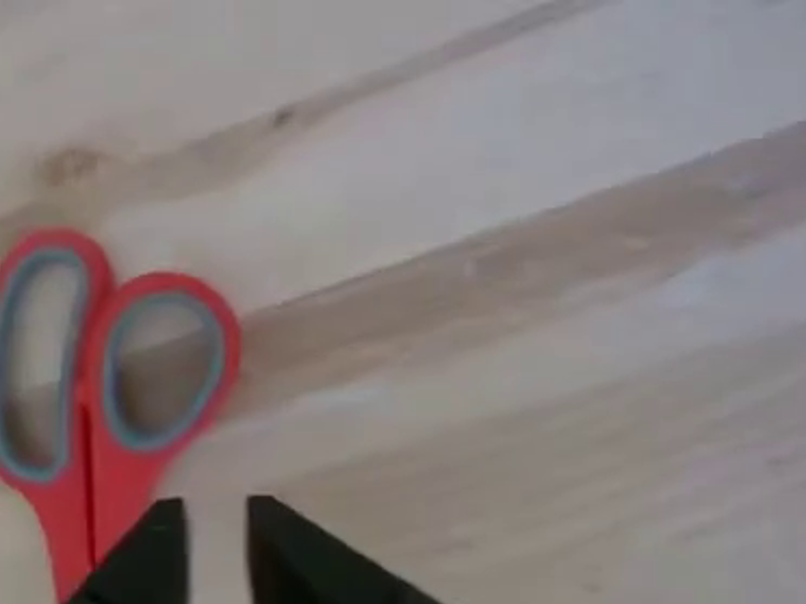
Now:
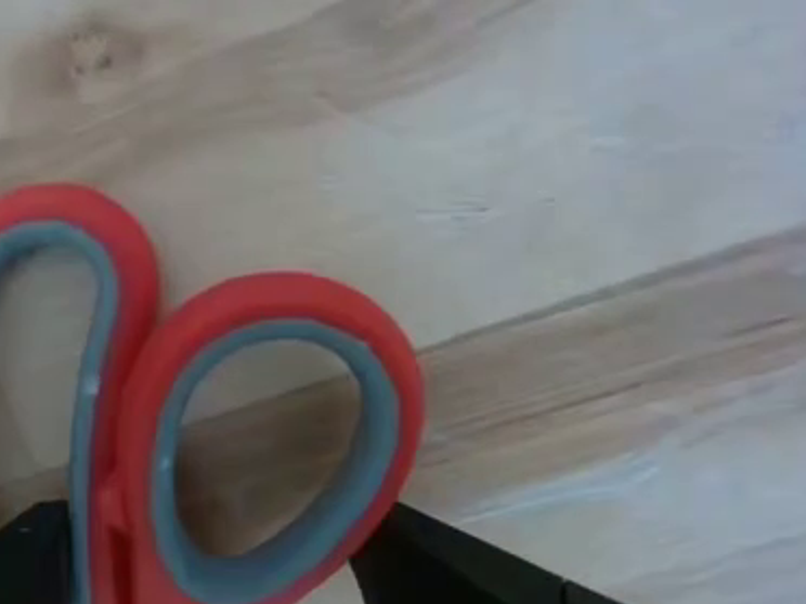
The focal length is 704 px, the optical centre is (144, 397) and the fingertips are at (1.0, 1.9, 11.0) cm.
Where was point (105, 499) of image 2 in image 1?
[78, 392]
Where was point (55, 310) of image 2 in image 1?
[54, 293]
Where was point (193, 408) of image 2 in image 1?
[125, 344]
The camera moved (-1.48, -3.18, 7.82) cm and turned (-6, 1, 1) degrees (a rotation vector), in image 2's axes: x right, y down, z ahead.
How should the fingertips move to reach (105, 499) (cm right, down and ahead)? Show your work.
Same point in image 1: (78, 392)
Lens distortion: small
Without the rotation = (78, 392) rotated by (6, -1, -1) degrees = (64, 319)
Shift in y = 319 − 499 = -180 px
Pixels from centre = 319 − 397 = -78 px
Depth = (focal length × move down − pixels from centre × move ahead) ÷ shift = (704 × (-3.18) − (-78) × 7.82) ÷ (-180) = (-2238.72 − (-609.96)) ÷ (-180) = -1628.76 ÷ (-180) = 9.0 cm
Right of the camera = (x − centre x) × depth ÷ focal length = (105 − 144) × 9.0 ÷ 704 = -0.5 cm
Down from the camera = (y − centre y) × depth ÷ focal length = (499 − 397) × 9.0 ÷ 704 = 1.3 cm
Offset = (right, down, depth) − fingertips = (-0.5, 1.3, 9.0) − (1.0, 1.9, 11.0) = (-1.5, -0.6, -2.0) cm
If I closed now, would that point be between the fingertips? maybe
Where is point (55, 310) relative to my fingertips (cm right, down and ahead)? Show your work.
Same point in image 1: (54, 293)
Lens distortion: small
Without the rotation = (54, 293) rotated by (6, -1, -1) degrees = (37, 218)
Shift in y = 218 − 310 = -92 px
Pixels from centre = 218 − 397 = -179 px
Depth = (focal length × move down − pixels from centre × move ahead) ÷ shift = (704 × (-3.18) − (-179) × 7.82) ÷ (-92) = (-2238.72 − (-1399.78)) ÷ (-92) = -838.94 ÷ (-92) = 9.1 cm
Right of the camera = (x − centre x) × depth ÷ focal length = (55 − 144) × 9.1 ÷ 704 = -1.2 cm
Down from the camera = (y − centre y) × depth ÷ focal length = (310 − 397) × 9.1 ÷ 704 = -1.1 cm
Offset = (right, down, depth) − fingertips = (-1.2, -1.1, 9.1) − (1.0, 1.9, 11.0) = (-2.2, -3.0, -1.9) cm
If I closed now, would that point be between the fingertips? no
